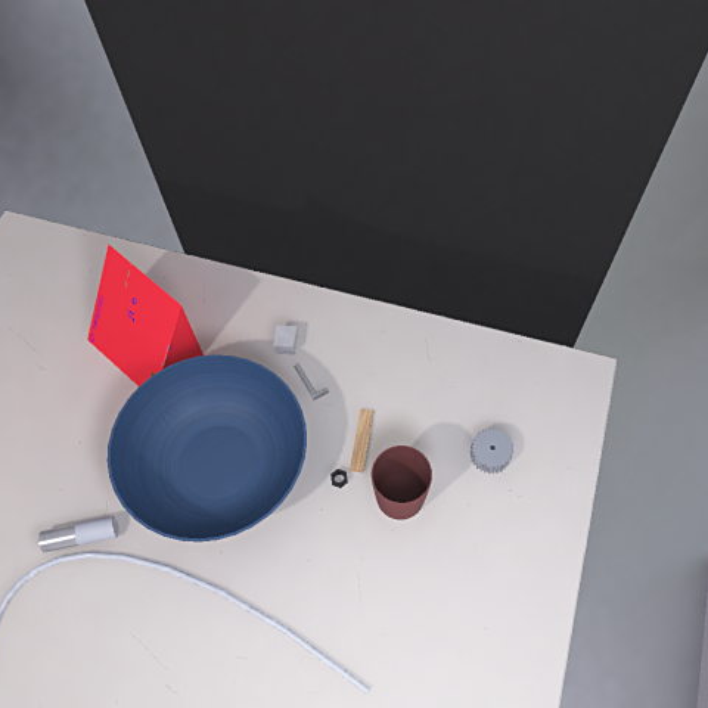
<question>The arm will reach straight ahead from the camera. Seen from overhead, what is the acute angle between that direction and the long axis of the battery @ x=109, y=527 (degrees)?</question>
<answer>83</answer>
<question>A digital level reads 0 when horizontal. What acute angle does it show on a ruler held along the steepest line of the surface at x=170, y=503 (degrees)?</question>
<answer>38</answer>
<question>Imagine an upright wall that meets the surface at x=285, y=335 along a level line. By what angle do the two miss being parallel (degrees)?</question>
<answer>90</answer>
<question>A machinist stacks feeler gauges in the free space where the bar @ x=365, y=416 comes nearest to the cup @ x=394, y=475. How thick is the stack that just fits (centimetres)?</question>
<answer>2.0</answer>
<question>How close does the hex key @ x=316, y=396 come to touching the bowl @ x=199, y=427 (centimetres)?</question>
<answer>4.3</answer>
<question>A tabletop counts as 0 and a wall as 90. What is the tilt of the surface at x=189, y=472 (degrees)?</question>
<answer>0</answer>
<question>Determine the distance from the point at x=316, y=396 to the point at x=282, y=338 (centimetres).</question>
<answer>7.5</answer>
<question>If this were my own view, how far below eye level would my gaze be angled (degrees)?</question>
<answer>63</answer>
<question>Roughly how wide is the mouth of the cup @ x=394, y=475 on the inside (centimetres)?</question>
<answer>5.5</answer>
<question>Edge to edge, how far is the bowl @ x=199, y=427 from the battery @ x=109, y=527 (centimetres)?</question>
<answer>3.2</answer>
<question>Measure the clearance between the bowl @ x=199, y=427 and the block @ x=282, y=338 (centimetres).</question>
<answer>5.3</answer>
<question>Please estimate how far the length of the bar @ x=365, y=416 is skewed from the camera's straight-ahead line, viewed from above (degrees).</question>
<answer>13</answer>
